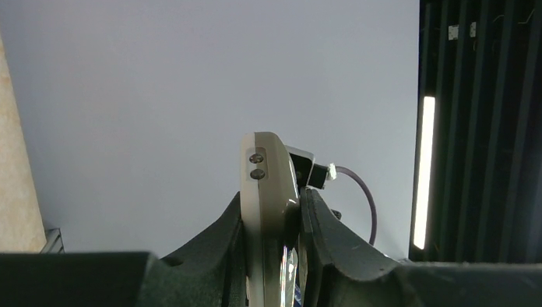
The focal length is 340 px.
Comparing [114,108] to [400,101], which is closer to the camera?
[114,108]

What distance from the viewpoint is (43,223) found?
73.1 cm

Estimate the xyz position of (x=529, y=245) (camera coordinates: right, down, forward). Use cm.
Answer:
(143.0, 51.1, 181.1)

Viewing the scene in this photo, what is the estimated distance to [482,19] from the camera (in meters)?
1.881

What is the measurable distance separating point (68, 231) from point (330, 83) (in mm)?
699

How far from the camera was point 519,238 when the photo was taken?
1.842 meters

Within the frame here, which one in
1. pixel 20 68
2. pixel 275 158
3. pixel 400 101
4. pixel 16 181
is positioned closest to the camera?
pixel 275 158

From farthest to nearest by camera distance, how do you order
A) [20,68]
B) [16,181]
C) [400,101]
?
1. [400,101]
2. [20,68]
3. [16,181]

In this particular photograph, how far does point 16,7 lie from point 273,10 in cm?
50.0

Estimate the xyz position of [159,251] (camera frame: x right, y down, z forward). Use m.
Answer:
(-0.270, 0.236, 0.820)

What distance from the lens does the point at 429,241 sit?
2576 mm

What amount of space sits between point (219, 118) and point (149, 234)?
0.324 metres

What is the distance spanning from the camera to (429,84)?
7.686 ft

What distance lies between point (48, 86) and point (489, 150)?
7.103ft

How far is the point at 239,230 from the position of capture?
102mm

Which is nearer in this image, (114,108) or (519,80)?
(114,108)

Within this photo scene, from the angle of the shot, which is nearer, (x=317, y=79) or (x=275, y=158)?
(x=275, y=158)

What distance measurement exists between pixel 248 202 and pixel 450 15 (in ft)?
8.117

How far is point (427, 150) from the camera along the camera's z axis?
2459 mm

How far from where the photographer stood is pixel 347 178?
92.6 centimetres

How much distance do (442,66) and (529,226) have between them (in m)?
1.095

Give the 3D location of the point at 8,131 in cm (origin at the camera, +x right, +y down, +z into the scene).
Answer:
(-44.3, -3.8, 57.1)

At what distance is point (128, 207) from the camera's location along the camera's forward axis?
776 mm
